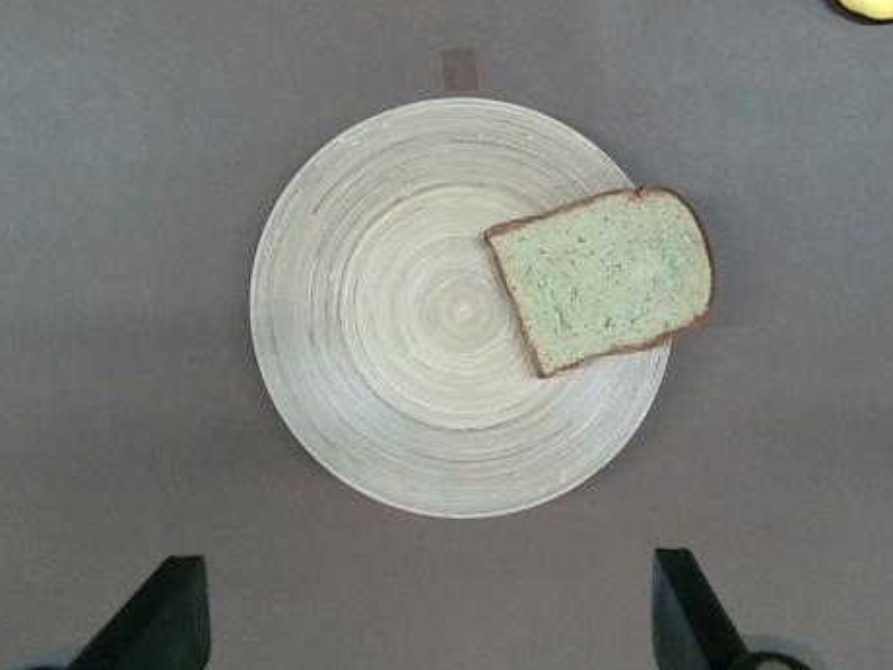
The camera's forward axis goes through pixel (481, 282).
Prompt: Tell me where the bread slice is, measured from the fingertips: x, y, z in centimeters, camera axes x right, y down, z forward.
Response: (9.6, -6.9, 35.2)

